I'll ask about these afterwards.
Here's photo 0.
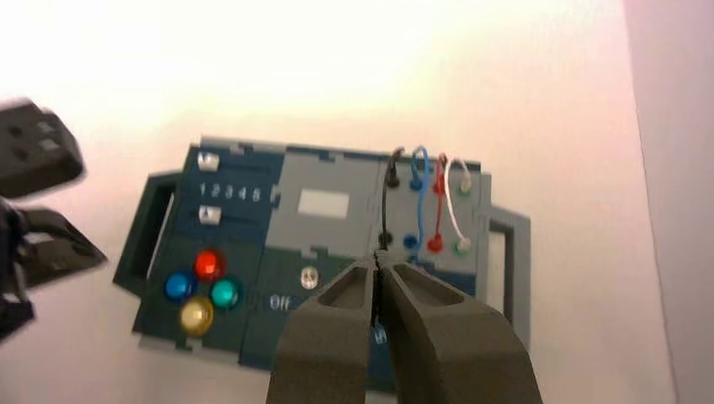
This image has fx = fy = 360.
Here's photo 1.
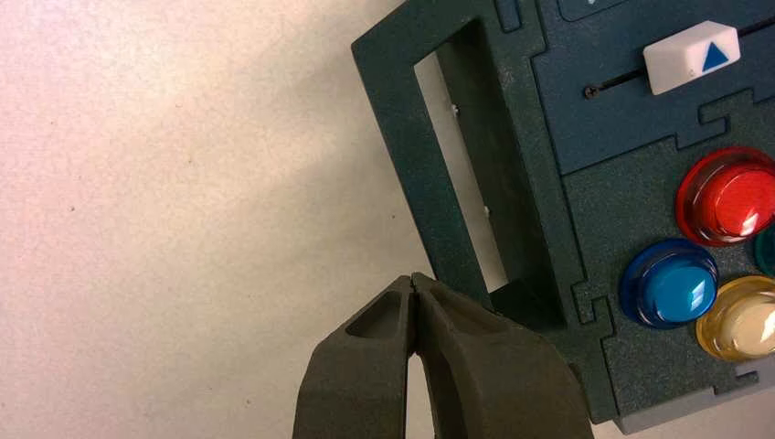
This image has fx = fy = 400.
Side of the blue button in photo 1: right.
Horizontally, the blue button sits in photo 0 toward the left.
